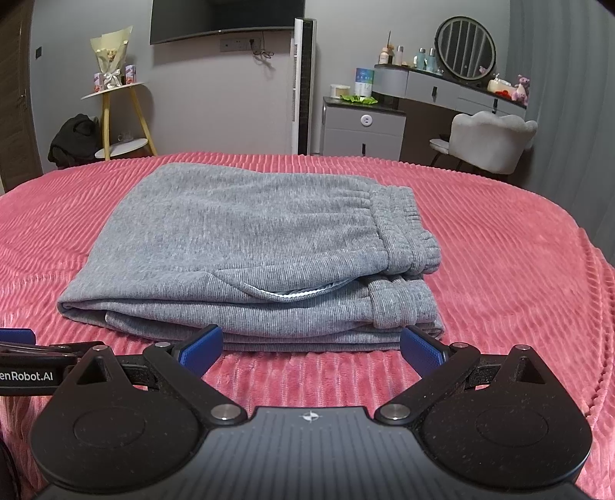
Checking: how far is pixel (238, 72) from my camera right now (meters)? 1.44 m
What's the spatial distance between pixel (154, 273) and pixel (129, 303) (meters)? 0.03 m
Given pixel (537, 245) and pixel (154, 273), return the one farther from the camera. pixel (537, 245)
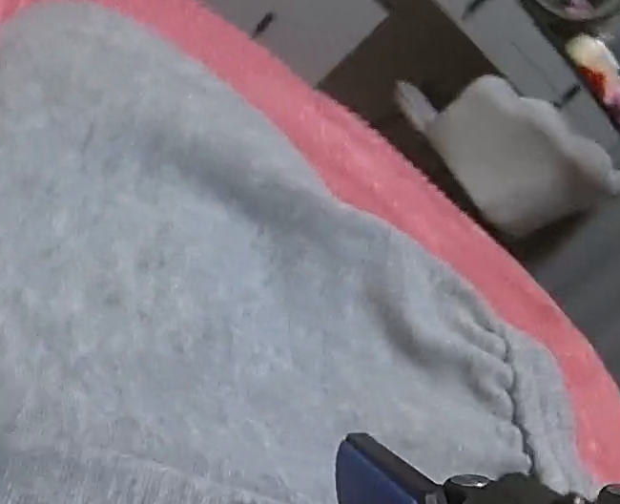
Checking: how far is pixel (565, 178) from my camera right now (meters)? 1.48 m
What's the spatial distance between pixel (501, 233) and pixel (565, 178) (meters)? 0.28 m
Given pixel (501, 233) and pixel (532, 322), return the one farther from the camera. pixel (501, 233)
